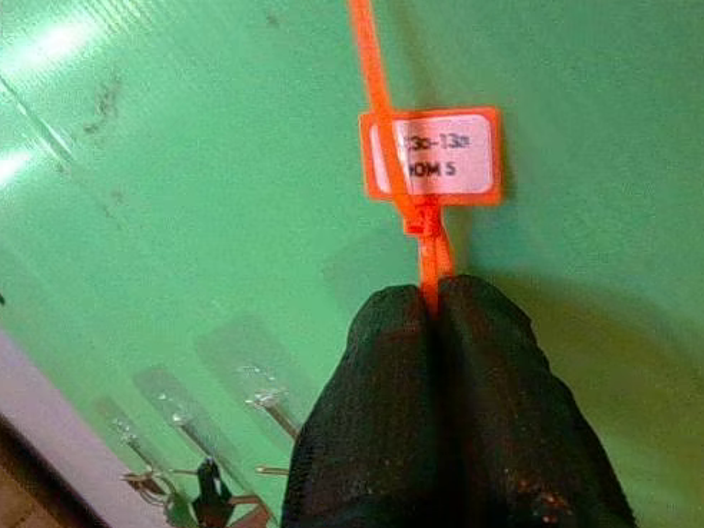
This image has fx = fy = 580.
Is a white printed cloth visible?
no

